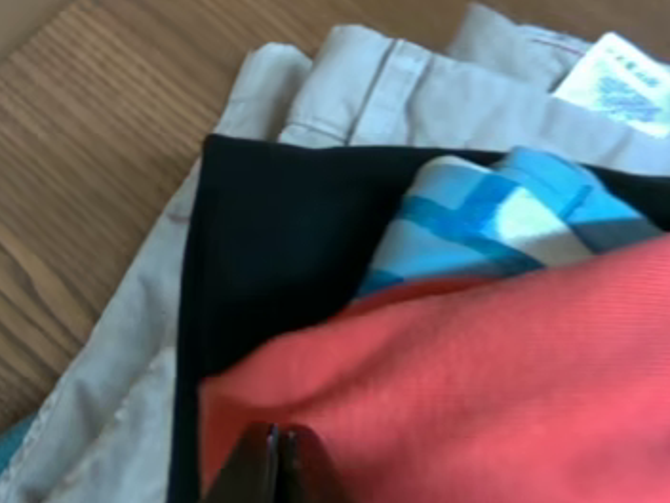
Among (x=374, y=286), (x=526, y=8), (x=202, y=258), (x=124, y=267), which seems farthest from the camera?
(x=526, y=8)

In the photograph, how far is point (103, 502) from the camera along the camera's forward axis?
152mm

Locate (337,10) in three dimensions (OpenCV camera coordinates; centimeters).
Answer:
(0.1, -11.0, 28.1)

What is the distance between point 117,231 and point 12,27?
93mm

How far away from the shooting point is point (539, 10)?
30.2 centimetres

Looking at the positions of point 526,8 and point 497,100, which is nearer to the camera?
point 497,100

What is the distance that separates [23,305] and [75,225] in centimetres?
3.6

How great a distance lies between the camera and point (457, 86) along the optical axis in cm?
20.5

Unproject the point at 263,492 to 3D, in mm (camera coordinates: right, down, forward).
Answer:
(-8, 27, 70)

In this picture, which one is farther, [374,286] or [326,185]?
[326,185]

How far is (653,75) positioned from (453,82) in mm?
67

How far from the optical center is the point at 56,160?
24.2 cm

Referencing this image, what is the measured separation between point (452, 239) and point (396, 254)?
0.49 inches

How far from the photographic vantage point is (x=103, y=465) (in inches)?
6.14

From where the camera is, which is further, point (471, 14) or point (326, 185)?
point (471, 14)

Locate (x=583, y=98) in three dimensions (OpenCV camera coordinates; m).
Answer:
(0.080, -0.050, 0.207)

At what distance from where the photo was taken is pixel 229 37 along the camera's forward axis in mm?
268

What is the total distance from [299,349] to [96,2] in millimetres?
211

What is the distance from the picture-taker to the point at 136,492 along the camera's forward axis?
0.153 metres

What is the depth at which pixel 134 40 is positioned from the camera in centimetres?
25.8

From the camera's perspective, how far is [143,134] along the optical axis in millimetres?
251

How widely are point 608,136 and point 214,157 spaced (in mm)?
127

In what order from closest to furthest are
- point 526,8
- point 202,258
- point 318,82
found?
point 202,258 < point 318,82 < point 526,8
